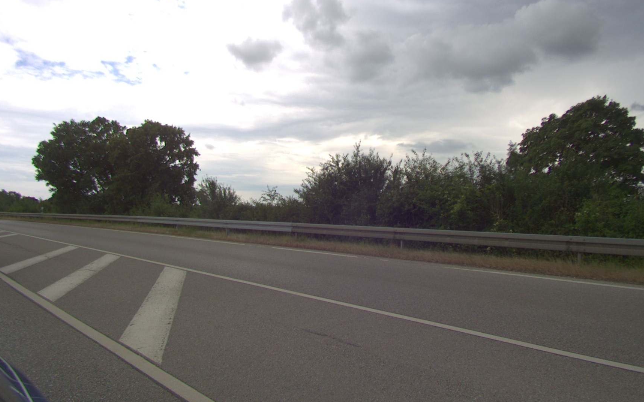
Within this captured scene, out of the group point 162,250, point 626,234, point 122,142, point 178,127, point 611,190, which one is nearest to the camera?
point 626,234

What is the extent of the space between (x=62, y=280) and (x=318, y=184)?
29.7ft

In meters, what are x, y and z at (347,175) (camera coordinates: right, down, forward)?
(0.96, -0.92, 13.97)

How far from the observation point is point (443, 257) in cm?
894

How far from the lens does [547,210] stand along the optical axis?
33.1ft

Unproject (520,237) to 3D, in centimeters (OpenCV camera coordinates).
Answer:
(433, 77, 826)

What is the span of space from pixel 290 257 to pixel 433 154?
590 centimetres

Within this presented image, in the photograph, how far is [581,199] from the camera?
32.1 ft

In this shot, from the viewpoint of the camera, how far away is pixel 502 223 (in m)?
9.78

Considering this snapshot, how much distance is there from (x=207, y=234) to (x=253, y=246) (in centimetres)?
496

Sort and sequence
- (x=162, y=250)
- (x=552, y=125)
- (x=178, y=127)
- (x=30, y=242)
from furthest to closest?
(x=178, y=127)
(x=552, y=125)
(x=30, y=242)
(x=162, y=250)

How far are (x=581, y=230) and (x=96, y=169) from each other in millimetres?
39442

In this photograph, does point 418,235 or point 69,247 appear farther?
point 69,247

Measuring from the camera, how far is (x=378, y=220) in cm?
1295

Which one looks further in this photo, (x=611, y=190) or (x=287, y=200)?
(x=287, y=200)

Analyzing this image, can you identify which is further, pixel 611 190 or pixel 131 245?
pixel 131 245

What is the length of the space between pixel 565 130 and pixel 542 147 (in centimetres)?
168

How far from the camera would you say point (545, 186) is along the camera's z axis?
33.1 ft

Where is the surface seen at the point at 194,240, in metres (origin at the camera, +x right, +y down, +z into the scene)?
(-5.04, 1.53, 14.69)

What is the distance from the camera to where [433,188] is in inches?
458

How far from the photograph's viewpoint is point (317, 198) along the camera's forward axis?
50.2ft

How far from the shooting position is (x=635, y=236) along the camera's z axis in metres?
8.46

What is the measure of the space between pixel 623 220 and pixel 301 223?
9902 millimetres
